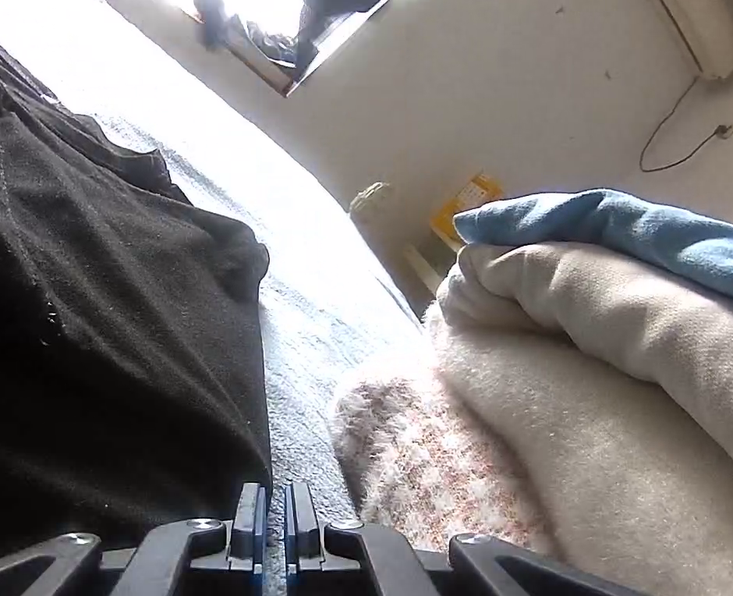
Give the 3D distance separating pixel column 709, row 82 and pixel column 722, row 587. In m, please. 2.756 metres.
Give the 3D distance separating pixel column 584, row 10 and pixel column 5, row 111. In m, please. 2.382 metres.
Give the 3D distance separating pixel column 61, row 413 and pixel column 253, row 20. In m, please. 2.348 metres.
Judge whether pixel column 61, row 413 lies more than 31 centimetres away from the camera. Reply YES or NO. NO.
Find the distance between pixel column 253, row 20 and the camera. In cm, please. 214.2 centimetres.
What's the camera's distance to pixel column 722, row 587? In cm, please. 10.6 centimetres.
